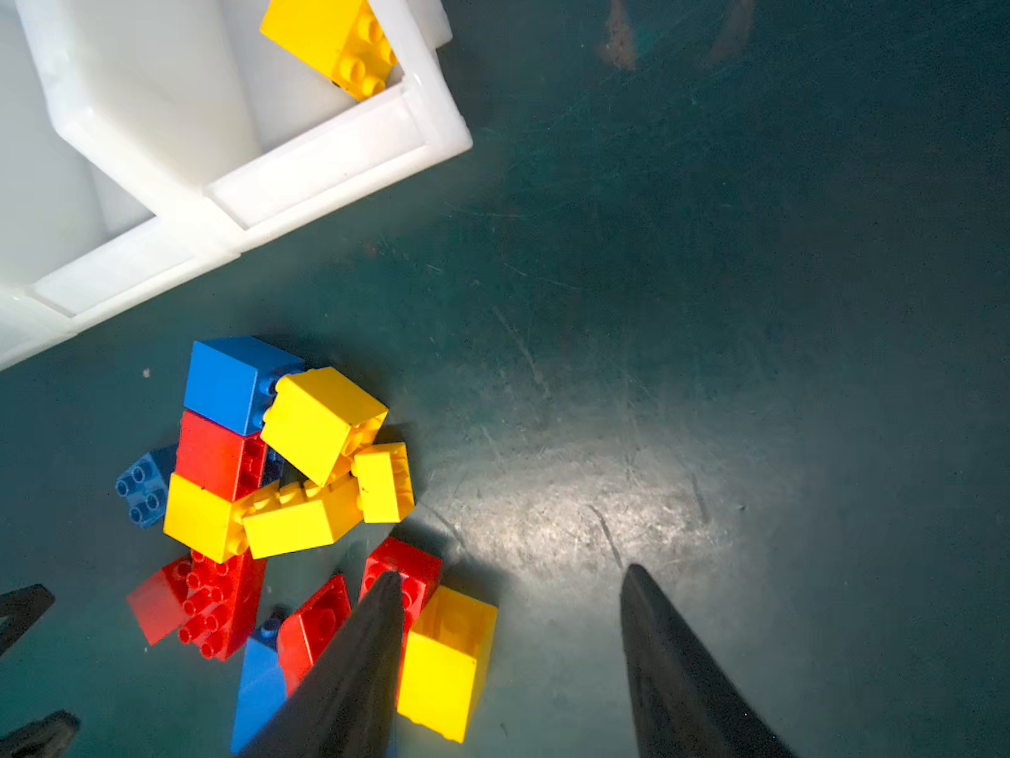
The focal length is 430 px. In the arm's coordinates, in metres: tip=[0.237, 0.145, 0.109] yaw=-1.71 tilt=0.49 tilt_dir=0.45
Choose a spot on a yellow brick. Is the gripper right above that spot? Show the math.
Yellow brick: pixel (448, 662)
Where the gripper would land: (559, 458)
Offset right in the image ≈ -0.044 m
Offset up in the image ≈ -0.079 m
Image right, in the arm's axes = (cos(yaw), sin(yaw)) = (cos(-1.71), sin(-1.71)) = (-0.139, -0.990)
Image up, in the arm's axes = (-sin(yaw), cos(yaw)) = (0.990, -0.139)
Move = offset right × image right + offset up × image up = -0.044 × (-0.139, -0.990) + (-0.079) × (0.990, -0.139) = (-0.072, 0.055) m
Goal = tip + move = (0.237, 0.145) + (-0.072, 0.055) = (0.165, 0.200) m
Length of the move = √((-0.072)² + 0.055²) = 0.091 m
Lined up (within 0.02 m)? 0.091 ≥ 0.02, so no
